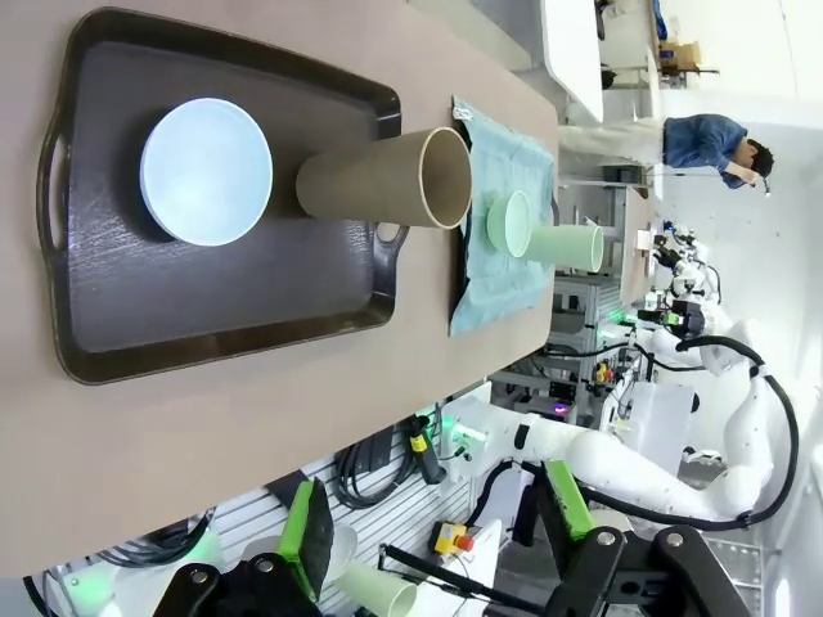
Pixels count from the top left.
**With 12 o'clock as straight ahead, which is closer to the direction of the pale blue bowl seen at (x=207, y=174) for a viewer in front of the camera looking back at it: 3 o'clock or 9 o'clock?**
3 o'clock

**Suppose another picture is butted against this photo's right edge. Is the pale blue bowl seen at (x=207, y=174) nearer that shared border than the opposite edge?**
no

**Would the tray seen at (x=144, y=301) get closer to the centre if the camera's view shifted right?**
no

